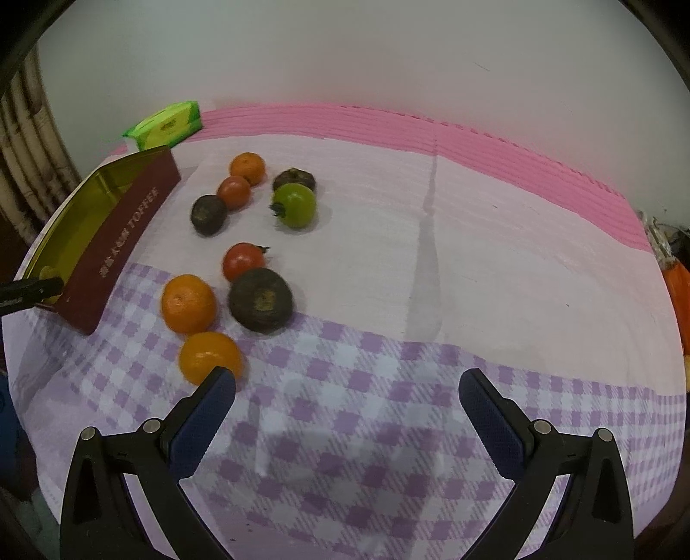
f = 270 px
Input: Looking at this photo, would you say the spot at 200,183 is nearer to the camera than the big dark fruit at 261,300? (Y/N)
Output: N
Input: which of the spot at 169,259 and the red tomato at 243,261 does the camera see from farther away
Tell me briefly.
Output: That would be the spot at 169,259.
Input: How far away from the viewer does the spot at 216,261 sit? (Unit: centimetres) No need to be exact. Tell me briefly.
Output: Roughly 20 cm.
